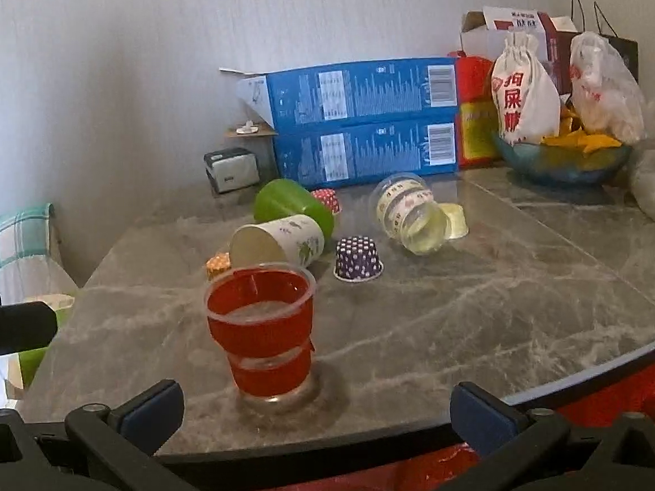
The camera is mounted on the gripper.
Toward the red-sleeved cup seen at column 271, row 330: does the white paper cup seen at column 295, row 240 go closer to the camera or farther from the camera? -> closer
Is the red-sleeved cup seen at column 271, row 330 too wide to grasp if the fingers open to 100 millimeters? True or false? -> false
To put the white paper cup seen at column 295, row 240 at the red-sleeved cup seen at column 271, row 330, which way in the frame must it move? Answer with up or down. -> down
